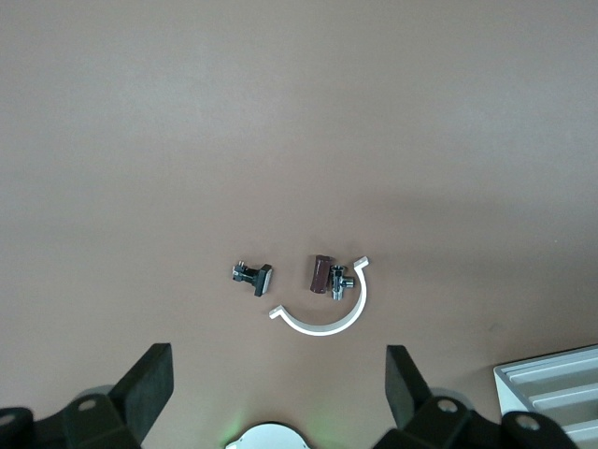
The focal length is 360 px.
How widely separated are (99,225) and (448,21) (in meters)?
0.660

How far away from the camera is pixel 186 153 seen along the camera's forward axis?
600 mm

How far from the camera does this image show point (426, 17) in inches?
21.32

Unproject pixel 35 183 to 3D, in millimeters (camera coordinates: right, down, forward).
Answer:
(-458, -77, 618)

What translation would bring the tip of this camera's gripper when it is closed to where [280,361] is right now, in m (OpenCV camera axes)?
(-0.030, 0.189, 0.519)

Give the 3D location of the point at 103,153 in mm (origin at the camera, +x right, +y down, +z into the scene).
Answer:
(-333, -125, 603)

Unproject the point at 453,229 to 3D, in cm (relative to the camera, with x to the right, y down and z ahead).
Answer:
(25.9, 0.2, 61.6)

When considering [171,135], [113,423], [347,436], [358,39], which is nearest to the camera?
[113,423]

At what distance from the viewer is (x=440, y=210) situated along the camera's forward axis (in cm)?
60.8

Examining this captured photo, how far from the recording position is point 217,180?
60.8 cm

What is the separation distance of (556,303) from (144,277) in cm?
74.1

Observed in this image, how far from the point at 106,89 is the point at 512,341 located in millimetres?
830

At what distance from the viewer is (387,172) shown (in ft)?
1.958

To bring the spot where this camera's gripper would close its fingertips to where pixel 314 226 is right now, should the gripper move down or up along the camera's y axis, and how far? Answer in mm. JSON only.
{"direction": "up", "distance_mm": 65}

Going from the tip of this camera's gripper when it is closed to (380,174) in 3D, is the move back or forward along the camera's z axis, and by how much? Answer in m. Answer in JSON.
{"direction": "forward", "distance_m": 0.434}

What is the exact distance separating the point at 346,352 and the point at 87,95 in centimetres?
62.6

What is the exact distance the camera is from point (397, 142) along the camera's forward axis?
1.920 feet

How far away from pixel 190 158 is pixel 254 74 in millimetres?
172

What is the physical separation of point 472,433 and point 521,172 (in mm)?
602

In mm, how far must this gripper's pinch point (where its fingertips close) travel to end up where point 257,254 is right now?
477

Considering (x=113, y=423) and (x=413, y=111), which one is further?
(x=413, y=111)

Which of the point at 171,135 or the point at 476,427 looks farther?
the point at 171,135

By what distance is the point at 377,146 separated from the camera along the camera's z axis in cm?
58.8

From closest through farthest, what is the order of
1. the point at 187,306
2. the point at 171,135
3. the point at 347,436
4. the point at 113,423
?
the point at 113,423, the point at 171,135, the point at 187,306, the point at 347,436

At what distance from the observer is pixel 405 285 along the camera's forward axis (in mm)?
641

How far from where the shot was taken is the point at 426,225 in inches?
24.23
